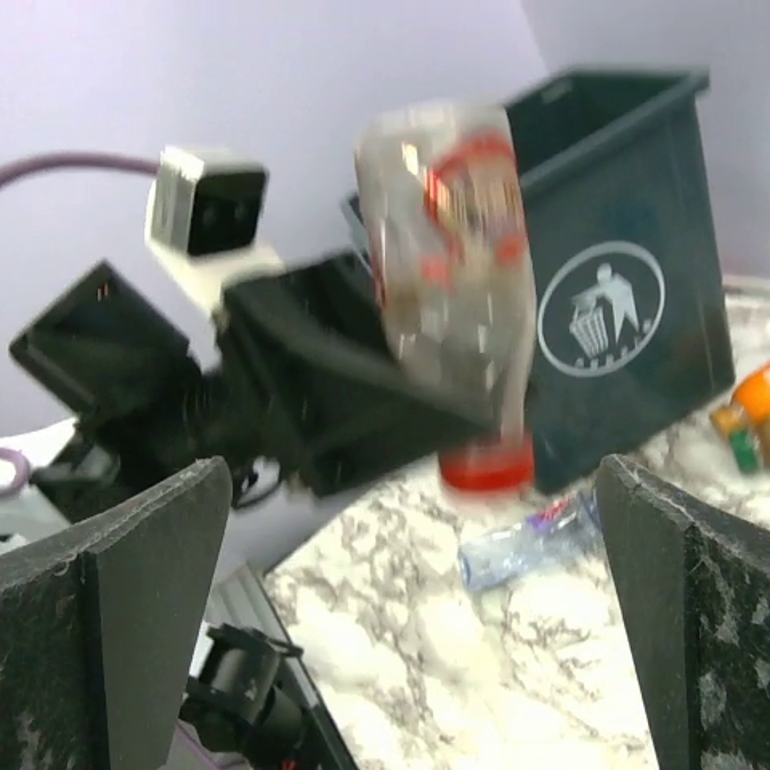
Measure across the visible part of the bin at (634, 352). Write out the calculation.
True size ~ 39.9 cm
Edges: (607, 70), (637, 446)
Size in pixels = sqrt((637 - 607)**2 + (446 - 70)**2) = 377 px
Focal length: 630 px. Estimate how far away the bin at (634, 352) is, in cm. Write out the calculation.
Depth = focal length * true size / size in pixels = 630 * 39.9 / 377 = 66.7 cm
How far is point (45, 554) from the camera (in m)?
0.091
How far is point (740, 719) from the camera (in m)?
0.079
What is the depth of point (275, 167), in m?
0.737
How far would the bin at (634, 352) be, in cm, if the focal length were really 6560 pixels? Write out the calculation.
Depth = focal length * true size / size in pixels = 6560 * 39.9 / 377 = 694.3 cm
